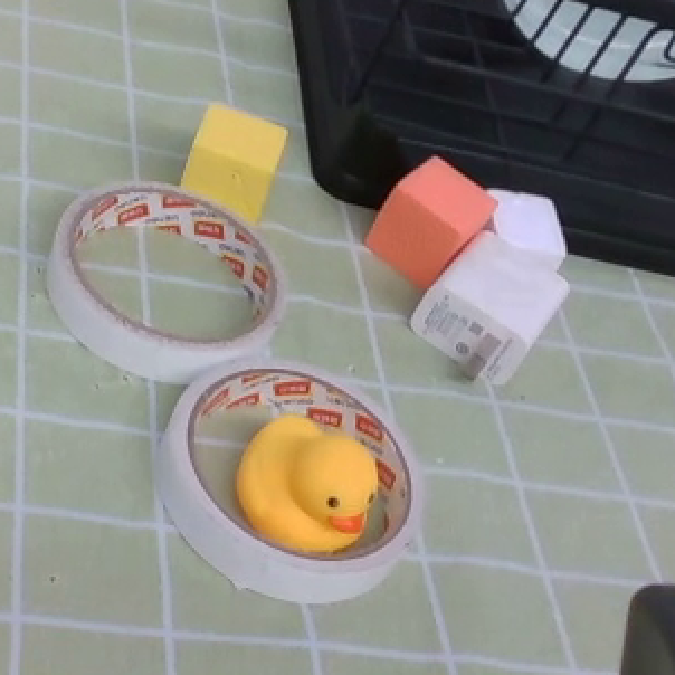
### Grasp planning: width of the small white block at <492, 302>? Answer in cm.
Approximately 4.5 cm.

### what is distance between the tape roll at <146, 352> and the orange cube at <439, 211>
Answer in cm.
Approximately 15.3 cm.

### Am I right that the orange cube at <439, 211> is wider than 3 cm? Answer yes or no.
Yes.

